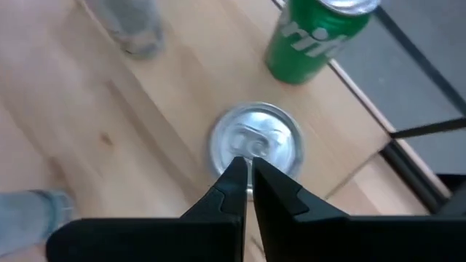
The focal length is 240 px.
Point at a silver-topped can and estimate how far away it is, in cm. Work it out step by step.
Pixel: (256, 132)
Edges: (210, 138), (301, 141)
Size in the image = sqrt((301 - 210)^2 + (141 - 138)^2) = 91 px
Physical size ≈ 10.1 cm
Distance = focal length * physical size / size in the image = 240 * 10.1 / 91 = 26.6 cm
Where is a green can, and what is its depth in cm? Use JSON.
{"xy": [319, 22], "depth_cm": 17.1}
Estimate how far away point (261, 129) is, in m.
0.26
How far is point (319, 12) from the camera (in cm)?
16.7
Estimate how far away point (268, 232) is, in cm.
7.8
